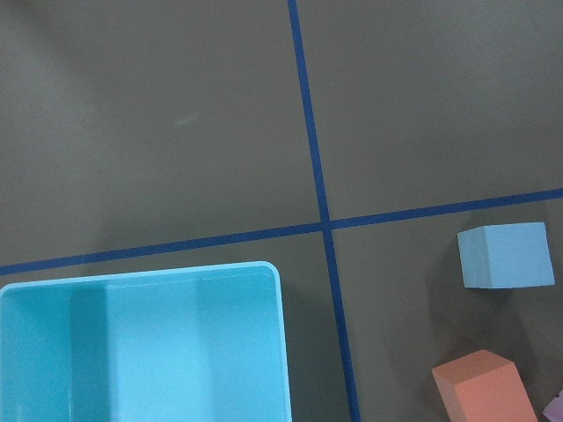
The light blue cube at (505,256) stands 2.3 in high.
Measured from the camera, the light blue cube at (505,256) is 15.2 in away.
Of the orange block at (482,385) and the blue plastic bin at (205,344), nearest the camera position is the orange block.
